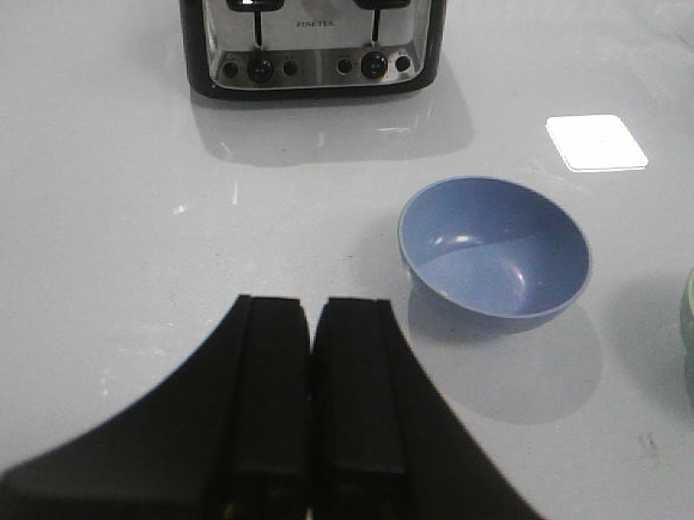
For the blue bowl, the width is 5.2 inches.
The camera's distance to the blue bowl comes out to 18.9 inches.
